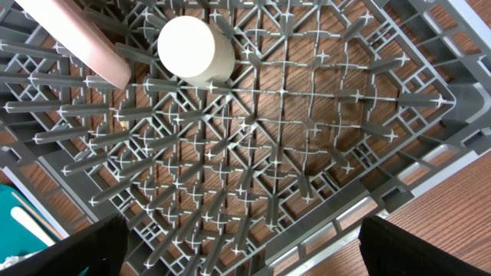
gripper-frame in-plane fingertip move to the white cup near 196,54 ... 46 millimeters to the left and 44 millimeters up.
